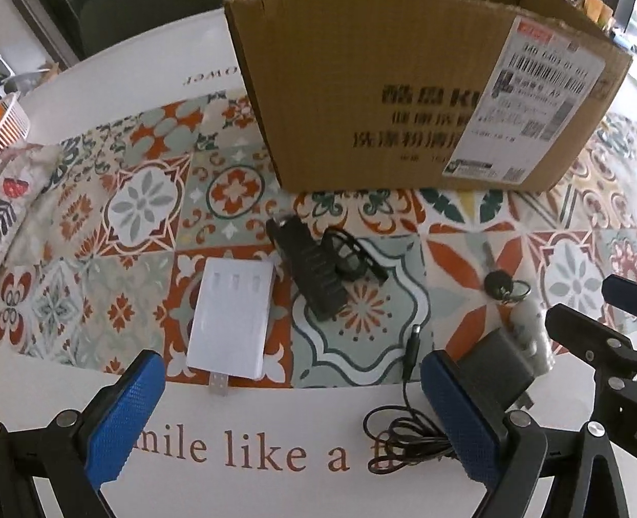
estimated depth of point [348, 377] - 187 mm
point [123, 427] camera range - 70 mm
camera distance point [68, 205] minus point [189, 326] - 60 mm
